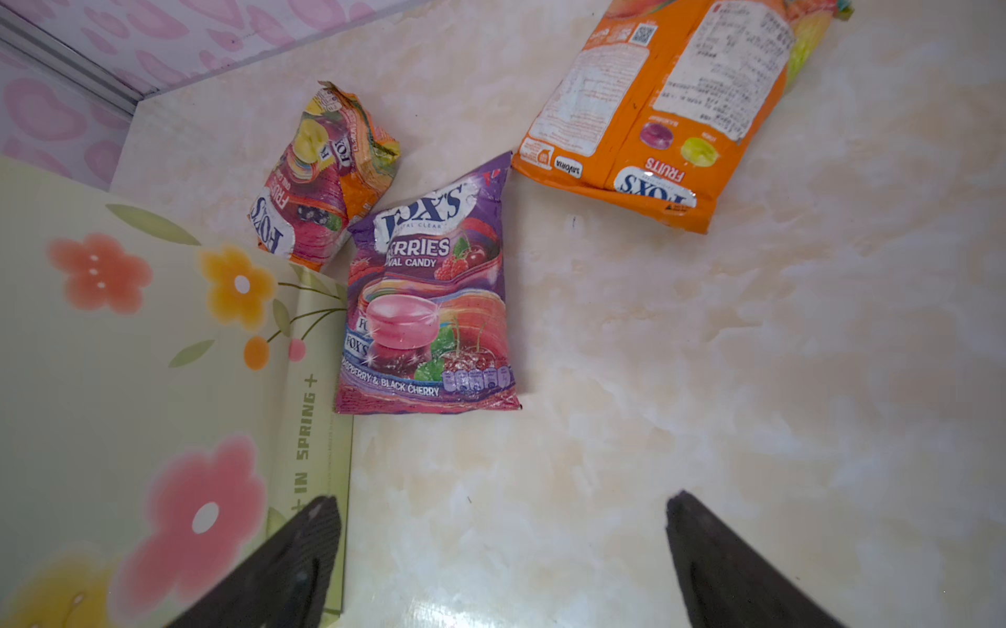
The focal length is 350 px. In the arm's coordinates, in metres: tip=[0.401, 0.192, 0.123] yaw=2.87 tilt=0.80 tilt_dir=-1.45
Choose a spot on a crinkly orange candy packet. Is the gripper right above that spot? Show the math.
Crinkly orange candy packet: at (641, 134)
Going straight down, the gripper lands at: (575, 465)
Offset right in the image ≈ 0.050 m
Offset up in the image ≈ 0.164 m
Image right, in the arm's axes = (cos(yaw), sin(yaw)) = (cos(2.87), sin(2.87)) = (-0.963, 0.268)
Image up, in the arm's axes = (-sin(yaw), cos(yaw)) = (-0.268, -0.963)
Move = offset right · image right + offset up · image up = 0.050 · (-0.963, 0.268) + 0.164 · (-0.268, -0.963) = (-0.092, -0.145) m
Goal = tip + move = (0.401, 0.192) + (-0.092, -0.145) = (0.309, 0.047) m
Distance to move = √((-0.092)² + (-0.145)²) = 0.172 m
Lined up (within 0.02 m)? 0.172 ≥ 0.02, so no
